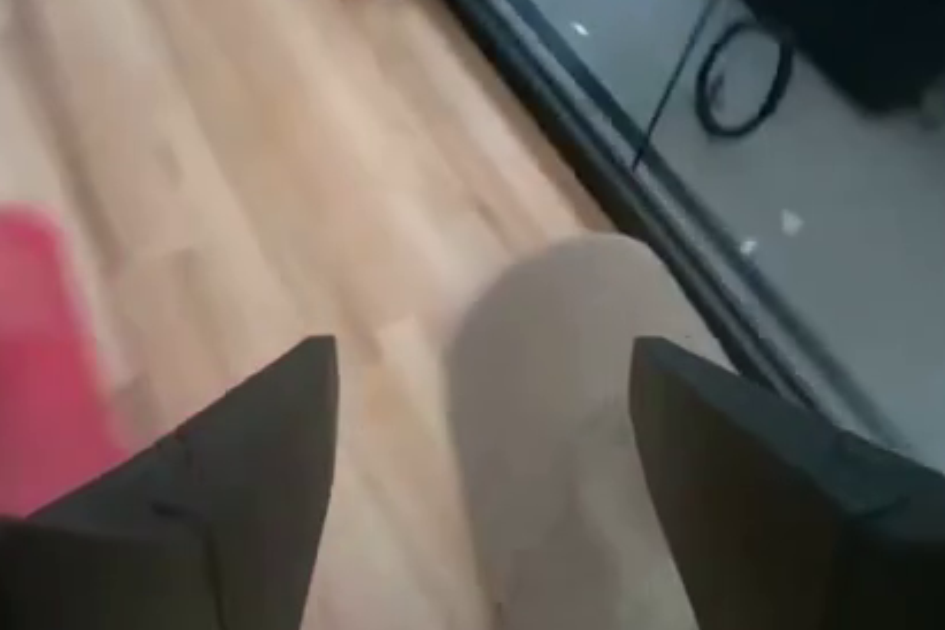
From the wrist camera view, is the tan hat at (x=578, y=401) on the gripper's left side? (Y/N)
N

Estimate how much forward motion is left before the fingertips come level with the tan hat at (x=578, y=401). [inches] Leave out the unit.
6

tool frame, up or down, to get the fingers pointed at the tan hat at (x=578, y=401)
down

